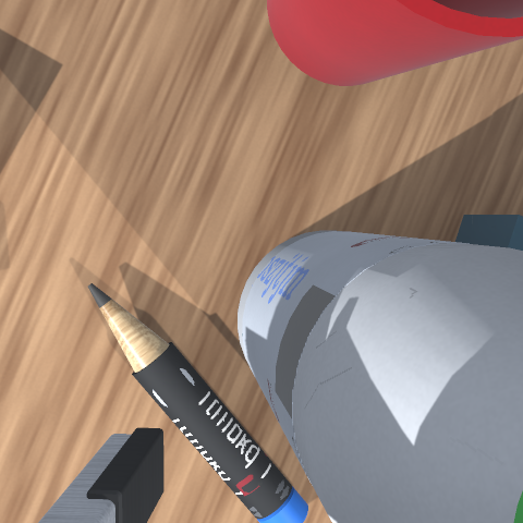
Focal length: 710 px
- Measured only along the gripper's pointing direction, how far away from the fingertips is the marker? (in inches) Tell me briefly.
- Approximately 1.6 inches.
- In a straight line, how far is the point at (279, 118) from the fingertips? (in inches) Tell me briefly.
- 4.1 inches, roughly.
- Current distance from fingertips to the bottle? (in inches) Tell me briefly.
- The gap is 3.3 inches.
- What about the point at (118, 52), within 3 inches of the jaw tips? Answer yes or no.
- no
- Is the marker on the gripper's right or left side? Tell me briefly.
- Left for the marker.
- The point at (221, 371): nearer than 5.5 inches to the end effector's fingertips? Answer yes or no.
- yes
